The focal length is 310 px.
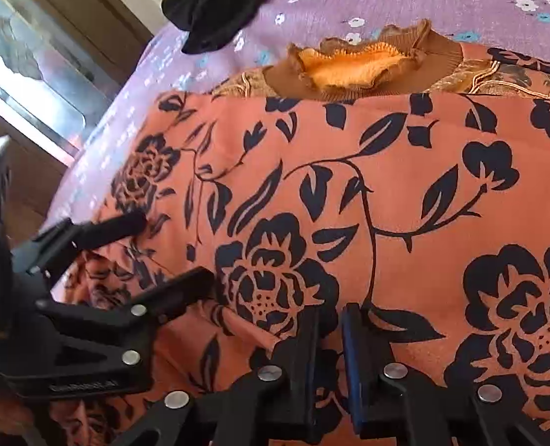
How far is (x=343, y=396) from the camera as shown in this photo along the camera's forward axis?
107 millimetres

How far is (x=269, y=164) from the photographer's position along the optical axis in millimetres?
176

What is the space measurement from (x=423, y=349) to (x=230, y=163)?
15.7 centimetres

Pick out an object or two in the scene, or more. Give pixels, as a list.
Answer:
- glass-panelled door (18, 47)

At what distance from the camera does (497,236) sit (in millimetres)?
92

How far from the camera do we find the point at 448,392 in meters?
0.063

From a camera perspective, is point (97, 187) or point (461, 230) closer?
point (461, 230)

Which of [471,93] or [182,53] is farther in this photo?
[182,53]

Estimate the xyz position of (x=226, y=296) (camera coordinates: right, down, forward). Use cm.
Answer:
(-2.6, 3.8, 15.5)

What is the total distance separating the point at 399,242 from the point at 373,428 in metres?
0.074

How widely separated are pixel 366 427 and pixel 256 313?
8.6 cm

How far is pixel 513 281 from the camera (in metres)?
0.084

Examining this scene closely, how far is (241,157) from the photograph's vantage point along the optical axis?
7.61 inches

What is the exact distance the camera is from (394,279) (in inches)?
4.34

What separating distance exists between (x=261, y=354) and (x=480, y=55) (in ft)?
0.733

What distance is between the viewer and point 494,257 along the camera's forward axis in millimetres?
91

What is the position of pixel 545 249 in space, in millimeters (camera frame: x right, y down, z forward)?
(99, 9, 79)

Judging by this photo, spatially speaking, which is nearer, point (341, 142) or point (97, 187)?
point (341, 142)
